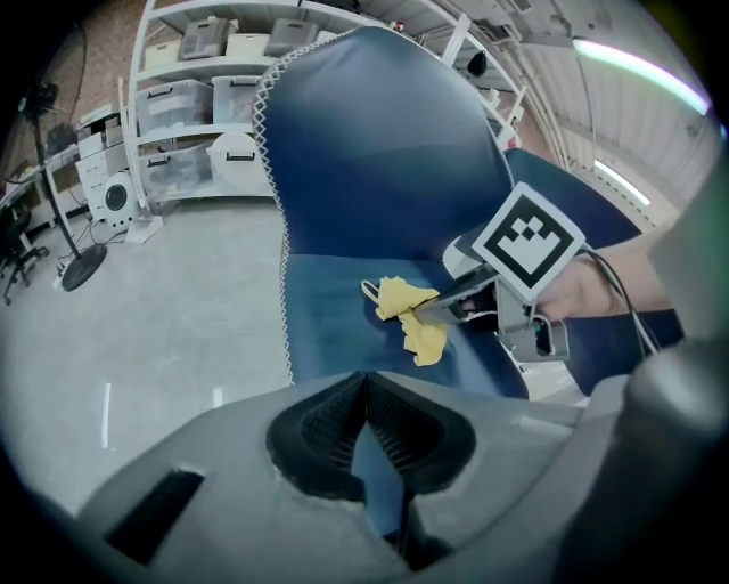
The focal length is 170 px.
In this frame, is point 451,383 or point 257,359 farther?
point 257,359

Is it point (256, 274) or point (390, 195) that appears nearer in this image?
point (390, 195)

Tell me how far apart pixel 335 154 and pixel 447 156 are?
0.604 ft

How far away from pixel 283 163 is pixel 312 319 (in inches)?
7.21

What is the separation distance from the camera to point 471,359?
0.778ft

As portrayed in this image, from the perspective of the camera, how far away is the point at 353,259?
304 mm

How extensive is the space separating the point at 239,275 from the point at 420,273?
80.8cm

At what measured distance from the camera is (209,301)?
584mm

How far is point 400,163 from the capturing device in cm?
20.8

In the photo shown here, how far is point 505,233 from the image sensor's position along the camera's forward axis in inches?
4.66

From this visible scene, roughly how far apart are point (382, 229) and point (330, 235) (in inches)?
3.47

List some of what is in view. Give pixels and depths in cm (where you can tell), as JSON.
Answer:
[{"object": "seat", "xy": [332, 324], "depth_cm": 20.9}, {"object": "standing fan", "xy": [71, 246]}, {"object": "cloth", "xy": [409, 317], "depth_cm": 22.6}]

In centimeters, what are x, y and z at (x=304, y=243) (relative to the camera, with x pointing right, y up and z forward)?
(-9.4, 7.0, 25.9)

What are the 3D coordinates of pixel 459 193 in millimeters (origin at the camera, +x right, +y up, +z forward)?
(179, 177, 275)

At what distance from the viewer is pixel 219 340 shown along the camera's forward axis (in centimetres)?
51.0

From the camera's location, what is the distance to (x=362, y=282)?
0.268m

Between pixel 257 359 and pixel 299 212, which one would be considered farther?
pixel 257 359

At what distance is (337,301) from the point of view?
0.233 metres
